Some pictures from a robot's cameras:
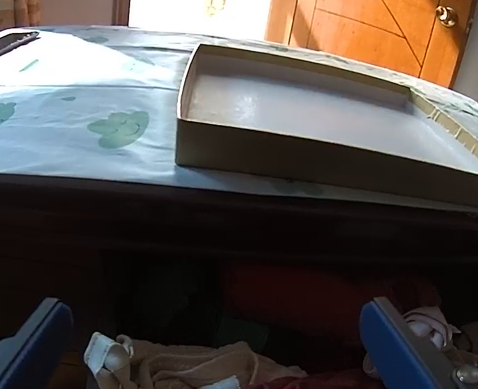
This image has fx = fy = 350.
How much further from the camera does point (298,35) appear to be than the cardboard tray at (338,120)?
112.7 centimetres
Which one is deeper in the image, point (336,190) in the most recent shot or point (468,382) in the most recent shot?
point (336,190) in the most recent shot
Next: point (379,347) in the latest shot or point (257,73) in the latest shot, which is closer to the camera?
point (379,347) in the latest shot
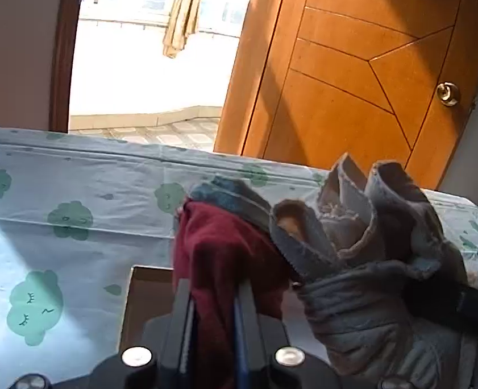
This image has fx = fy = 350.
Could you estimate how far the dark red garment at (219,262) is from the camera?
11.2 centimetres
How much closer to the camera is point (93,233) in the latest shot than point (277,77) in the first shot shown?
10.3 centimetres
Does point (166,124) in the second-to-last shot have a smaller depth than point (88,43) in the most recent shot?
yes
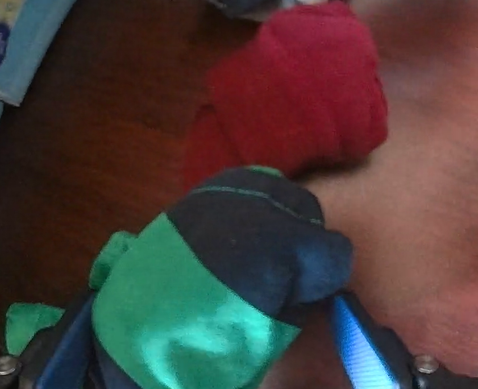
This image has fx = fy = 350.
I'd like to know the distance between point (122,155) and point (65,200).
4.3 centimetres
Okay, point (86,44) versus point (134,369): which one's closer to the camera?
point (134,369)
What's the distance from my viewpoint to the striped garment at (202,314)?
8.0 centimetres
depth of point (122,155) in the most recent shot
16.9 centimetres
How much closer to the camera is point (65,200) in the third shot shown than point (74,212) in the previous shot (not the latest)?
14.3 centimetres
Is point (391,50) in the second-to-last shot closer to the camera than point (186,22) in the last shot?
no
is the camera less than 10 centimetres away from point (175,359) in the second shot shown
yes
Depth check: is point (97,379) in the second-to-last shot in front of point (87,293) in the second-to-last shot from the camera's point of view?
yes
